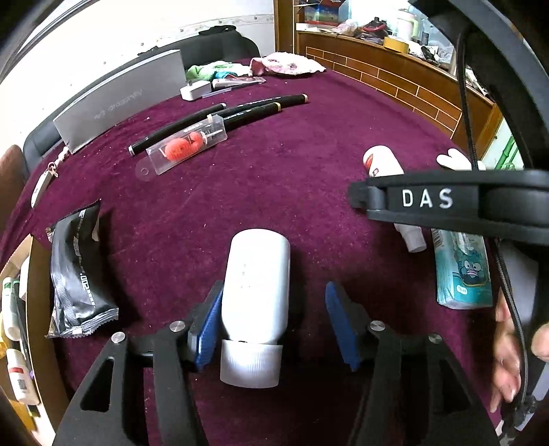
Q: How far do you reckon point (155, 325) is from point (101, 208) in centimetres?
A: roughly 15.2 centimeters
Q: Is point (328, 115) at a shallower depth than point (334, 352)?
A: no
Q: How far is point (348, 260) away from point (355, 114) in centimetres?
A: roughly 22.9 centimeters
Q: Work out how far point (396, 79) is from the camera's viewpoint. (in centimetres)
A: roughly 58.5 centimeters
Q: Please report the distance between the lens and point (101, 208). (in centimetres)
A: roughly 16.9 centimeters
